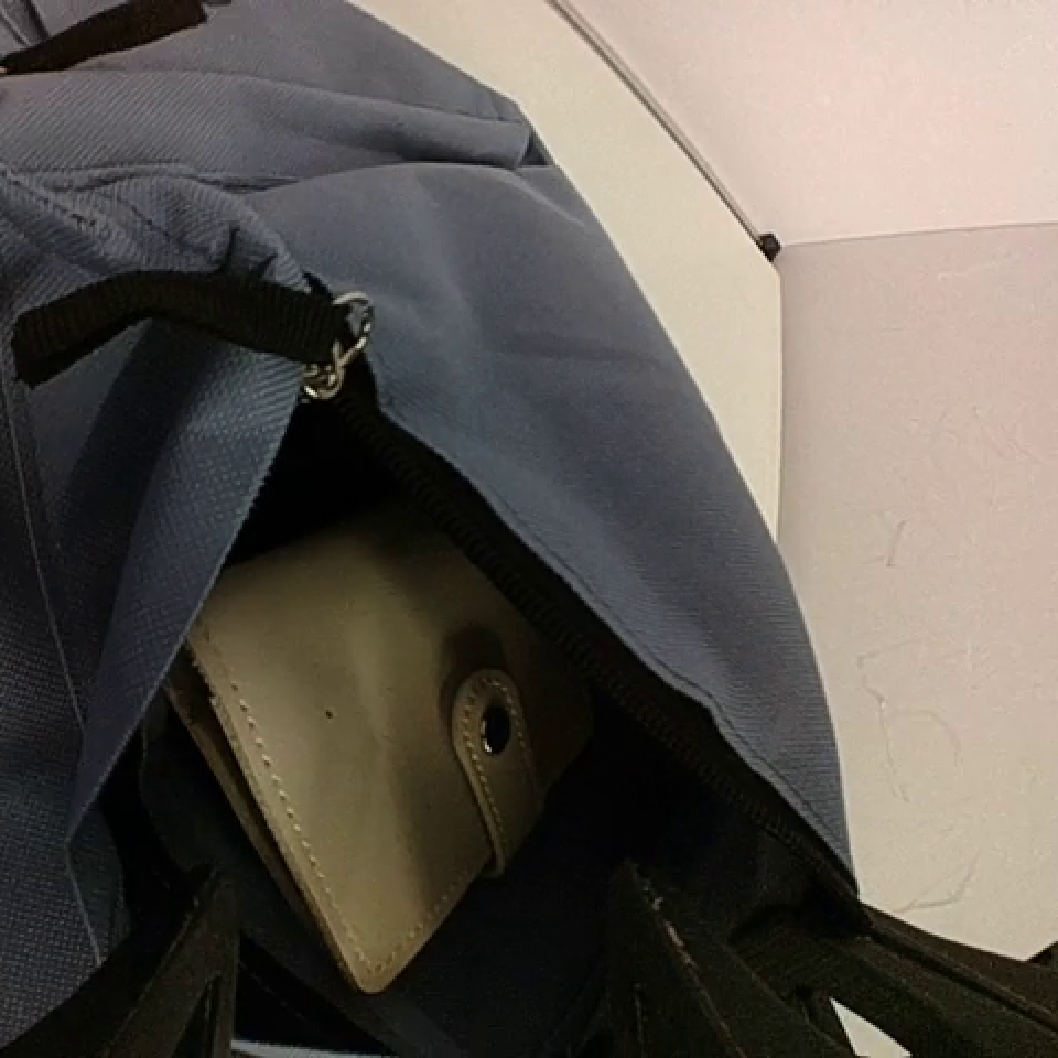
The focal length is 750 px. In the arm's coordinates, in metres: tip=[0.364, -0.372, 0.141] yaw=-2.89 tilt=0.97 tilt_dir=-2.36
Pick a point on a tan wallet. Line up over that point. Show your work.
Tan wallet: pixel (386, 721)
Going straight down, the gripper lands at: (321, 849)
Error right in the picture ≈ 0.018 m
Error up in the picture ≈ 0.017 m
Picture right, in the arm's axes = (cos(yaw), sin(yaw)) = (cos(-2.89), sin(-2.89)) = (-0.969, -0.249)
Picture up, in the arm's axes = (-sin(yaw), cos(yaw)) = (0.249, -0.969)
Move = error right * picture right + error up * picture up = 0.018 * (-0.969, -0.249) + 0.017 * (0.249, -0.969) = (-0.013, -0.021) m
Target = tip + move = (0.364, -0.372) + (-0.013, -0.021) = (0.351, -0.393) m
Length of the move = sqrt((-0.013)^2 + (-0.021)^2) = 0.025 m
Lined up already (within 0.02 m)? 0.025 >= 0.02, so no
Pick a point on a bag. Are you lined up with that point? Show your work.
Bag: pixel (139, 292)
Going straight down, the gripper lands at: (321, 849)
Error right in the picture ≈ -0.028 m
Error up in the picture ≈ 0.080 m
Picture right, in the arm's axes = (cos(yaw), sin(yaw)) = (cos(-2.89), sin(-2.89)) = (-0.969, -0.249)
Picture up, in the arm's axes = (-sin(yaw), cos(yaw)) = (0.249, -0.969)
Move = error right * picture right + error up * picture up = -0.028 * (-0.969, -0.249) + 0.080 * (0.249, -0.969) = (0.047, -0.071) m
Target = tip + move = (0.364, -0.372) + (0.047, -0.071) = (0.411, -0.443) m
Length of the move = sqrt(0.047^2 + (-0.071)^2) = 0.085 m
Lined up (within 0.02 m)? 0.085 >= 0.02, so no
